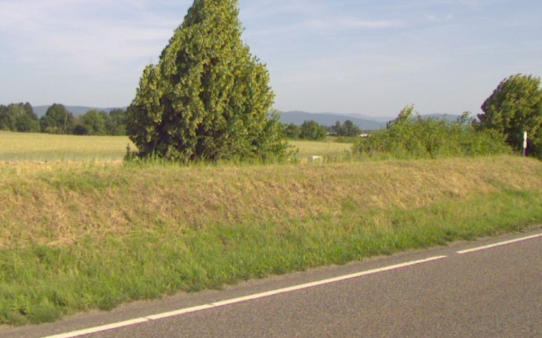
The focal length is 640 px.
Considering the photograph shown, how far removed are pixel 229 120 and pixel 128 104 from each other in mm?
3609

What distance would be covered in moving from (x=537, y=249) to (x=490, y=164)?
9.96m

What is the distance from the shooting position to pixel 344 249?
31.1 ft

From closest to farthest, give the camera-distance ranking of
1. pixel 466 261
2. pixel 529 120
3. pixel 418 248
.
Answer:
1. pixel 466 261
2. pixel 418 248
3. pixel 529 120

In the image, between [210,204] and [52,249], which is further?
[210,204]

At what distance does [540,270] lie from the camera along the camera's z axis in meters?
8.86

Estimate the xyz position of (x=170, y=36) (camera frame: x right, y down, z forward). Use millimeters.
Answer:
(-3170, -4028, 19783)

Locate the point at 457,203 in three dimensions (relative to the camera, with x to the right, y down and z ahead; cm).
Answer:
(399, 71, 1466)

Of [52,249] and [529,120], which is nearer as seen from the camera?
[52,249]

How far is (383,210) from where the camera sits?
42.9ft

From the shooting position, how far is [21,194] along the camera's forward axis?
26.5 ft

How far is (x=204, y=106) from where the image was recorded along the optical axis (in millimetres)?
17691

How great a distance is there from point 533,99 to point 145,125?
119 feet

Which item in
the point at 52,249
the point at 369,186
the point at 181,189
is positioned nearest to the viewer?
the point at 52,249

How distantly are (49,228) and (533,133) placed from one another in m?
43.7

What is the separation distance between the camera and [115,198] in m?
8.97

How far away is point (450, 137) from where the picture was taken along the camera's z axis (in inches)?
957

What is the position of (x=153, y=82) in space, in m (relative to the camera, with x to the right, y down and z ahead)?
(-3.48, -2.45, 18.50)

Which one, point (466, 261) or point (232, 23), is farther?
point (232, 23)

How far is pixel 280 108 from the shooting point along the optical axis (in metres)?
19.5

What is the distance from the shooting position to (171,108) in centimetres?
1895

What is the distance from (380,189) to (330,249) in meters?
5.06

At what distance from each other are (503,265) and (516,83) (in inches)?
1684
